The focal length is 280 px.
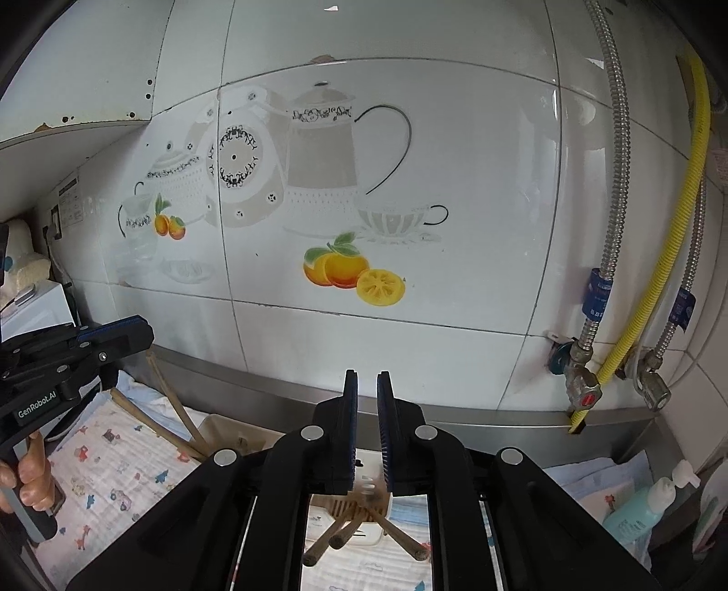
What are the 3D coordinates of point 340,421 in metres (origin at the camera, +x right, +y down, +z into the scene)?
(-0.007, 0.035, 0.083)

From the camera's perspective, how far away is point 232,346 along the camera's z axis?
0.344 m

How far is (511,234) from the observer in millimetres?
215

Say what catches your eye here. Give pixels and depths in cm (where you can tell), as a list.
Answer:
- yellow hose [659,272]
- blue bottle [637,508]
- basket [360,538]: 22.3 cm
- patterned cloth [104,464]

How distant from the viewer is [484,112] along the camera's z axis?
0.173 meters

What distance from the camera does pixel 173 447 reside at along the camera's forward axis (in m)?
0.330

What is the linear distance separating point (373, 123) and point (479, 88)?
0.098m

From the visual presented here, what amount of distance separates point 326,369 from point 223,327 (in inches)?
5.77

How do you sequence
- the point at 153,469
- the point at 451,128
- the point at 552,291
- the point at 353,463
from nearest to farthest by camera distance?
the point at 353,463 → the point at 451,128 → the point at 552,291 → the point at 153,469

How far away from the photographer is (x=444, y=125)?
0.187m

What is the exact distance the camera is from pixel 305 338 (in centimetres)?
31.0

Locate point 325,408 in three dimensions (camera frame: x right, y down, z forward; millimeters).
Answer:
(-13, 34, 92)

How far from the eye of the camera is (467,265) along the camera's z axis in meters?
0.237

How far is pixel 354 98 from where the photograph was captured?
189mm

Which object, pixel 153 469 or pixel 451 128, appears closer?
pixel 451 128

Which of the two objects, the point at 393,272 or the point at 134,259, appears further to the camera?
the point at 134,259

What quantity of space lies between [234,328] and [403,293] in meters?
0.216

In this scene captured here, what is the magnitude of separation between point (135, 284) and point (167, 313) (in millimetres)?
86
